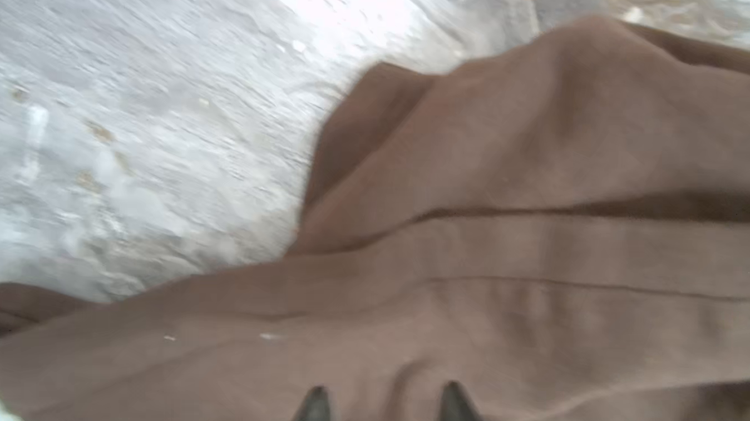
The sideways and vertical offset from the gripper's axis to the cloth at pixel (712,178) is 10.1 centimeters to the right and 4.1 centimeters up.
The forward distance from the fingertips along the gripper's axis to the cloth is 4.1 centimeters.
